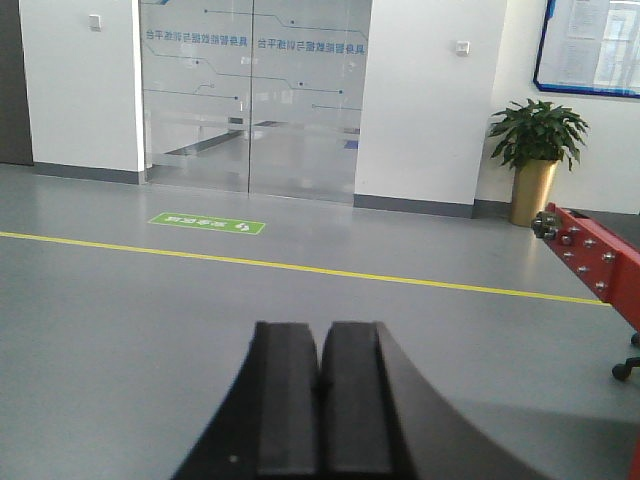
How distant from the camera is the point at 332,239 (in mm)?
3095

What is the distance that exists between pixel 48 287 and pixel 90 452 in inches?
44.33

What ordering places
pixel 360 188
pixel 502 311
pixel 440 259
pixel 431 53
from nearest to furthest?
pixel 502 311 → pixel 440 259 → pixel 431 53 → pixel 360 188

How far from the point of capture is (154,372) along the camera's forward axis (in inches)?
64.74

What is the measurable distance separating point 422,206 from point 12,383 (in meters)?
2.983

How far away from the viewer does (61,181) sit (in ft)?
13.201

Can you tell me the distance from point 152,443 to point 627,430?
142.8 centimetres

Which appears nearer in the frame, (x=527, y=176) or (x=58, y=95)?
(x=527, y=176)

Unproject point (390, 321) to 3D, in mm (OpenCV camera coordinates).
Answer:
(298, 421, 2107)

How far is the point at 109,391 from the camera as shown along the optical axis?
153.9 cm

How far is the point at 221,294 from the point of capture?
7.343ft

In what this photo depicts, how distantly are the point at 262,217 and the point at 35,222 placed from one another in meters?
1.400

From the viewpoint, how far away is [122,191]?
3.856m

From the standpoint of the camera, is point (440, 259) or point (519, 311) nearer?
point (519, 311)

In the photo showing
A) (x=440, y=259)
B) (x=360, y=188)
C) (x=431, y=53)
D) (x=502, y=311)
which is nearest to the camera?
(x=502, y=311)

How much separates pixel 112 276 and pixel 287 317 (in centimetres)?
90.8

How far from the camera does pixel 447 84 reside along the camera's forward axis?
361.0 cm

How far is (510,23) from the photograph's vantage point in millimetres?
3679

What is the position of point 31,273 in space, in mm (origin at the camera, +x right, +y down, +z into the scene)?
(-1356, 234, 2309)

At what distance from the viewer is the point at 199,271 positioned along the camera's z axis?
2476 millimetres

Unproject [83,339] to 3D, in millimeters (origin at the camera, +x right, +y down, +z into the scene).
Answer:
(-871, 426, 1809)

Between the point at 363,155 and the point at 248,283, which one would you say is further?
the point at 363,155

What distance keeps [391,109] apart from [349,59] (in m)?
0.489
